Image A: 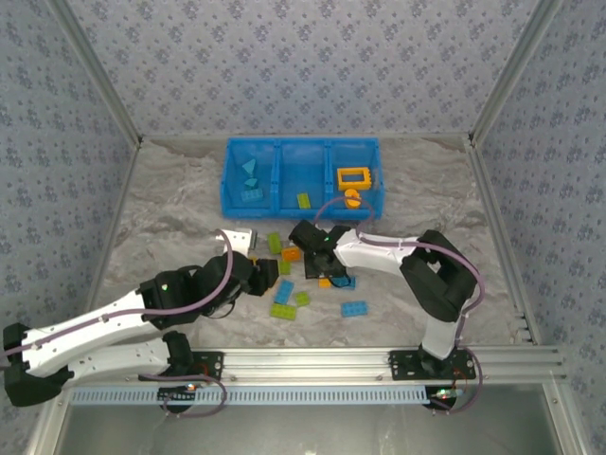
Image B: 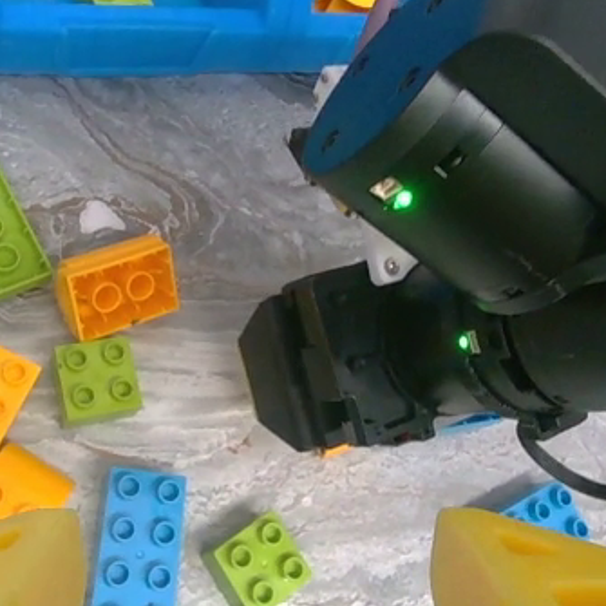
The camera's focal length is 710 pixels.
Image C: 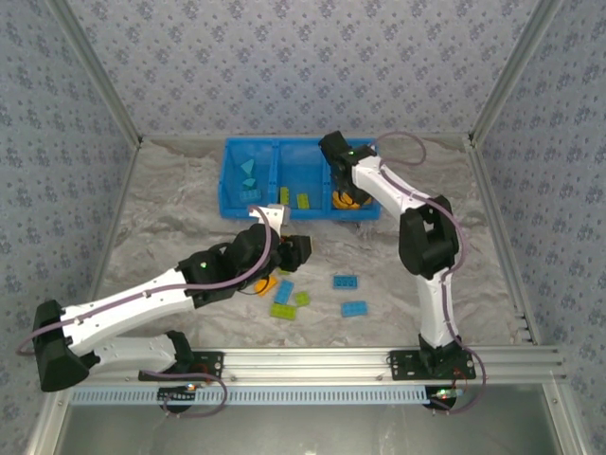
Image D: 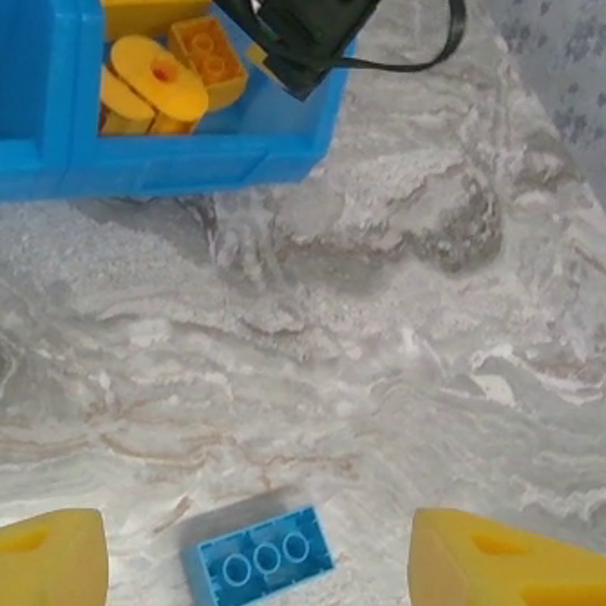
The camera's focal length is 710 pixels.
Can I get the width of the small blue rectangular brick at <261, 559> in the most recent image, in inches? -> 1.2
